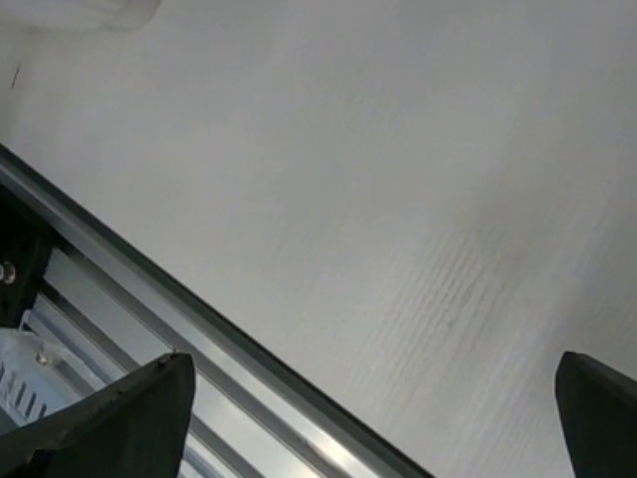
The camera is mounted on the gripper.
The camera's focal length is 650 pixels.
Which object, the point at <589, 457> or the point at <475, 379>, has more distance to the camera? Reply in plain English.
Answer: Comparing the point at <475, 379> and the point at <589, 457>, the more distant object is the point at <475, 379>.
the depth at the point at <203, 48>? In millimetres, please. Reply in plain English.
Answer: The depth of the point at <203, 48> is 332 mm.
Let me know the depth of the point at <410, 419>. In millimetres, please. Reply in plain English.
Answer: The point at <410, 419> is at a depth of 259 mm.
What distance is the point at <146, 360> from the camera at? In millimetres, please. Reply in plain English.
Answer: The depth of the point at <146, 360> is 343 mm.
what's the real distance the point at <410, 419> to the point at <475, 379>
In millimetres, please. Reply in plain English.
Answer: Between the point at <410, 419> and the point at <475, 379>, the distance is 33 mm.
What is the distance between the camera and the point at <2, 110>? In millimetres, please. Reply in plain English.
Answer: Along the camera's viewing axis, the point at <2, 110> is 421 mm out.
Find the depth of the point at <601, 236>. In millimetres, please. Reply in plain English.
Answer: The camera is separated from the point at <601, 236> by 223 mm.
